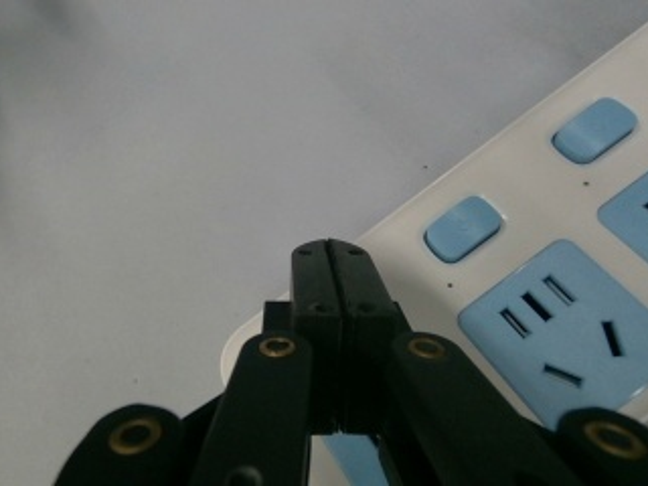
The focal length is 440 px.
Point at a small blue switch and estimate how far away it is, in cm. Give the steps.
Location: (602, 126)
Opposite edges: (563, 154), (625, 108)
Size in the image = √((625 - 563)² + (154 - 108)²) = 77 px
Actual size ≈ 1.9 cm
Distance from the camera = focal length · actual size / size in the image = 440 · 1.9 / 77 = 10.9 cm
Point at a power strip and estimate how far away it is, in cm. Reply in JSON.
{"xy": [580, 337], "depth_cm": 9.8}
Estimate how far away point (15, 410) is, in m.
0.167
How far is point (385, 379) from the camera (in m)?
0.069
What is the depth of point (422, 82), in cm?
16.4
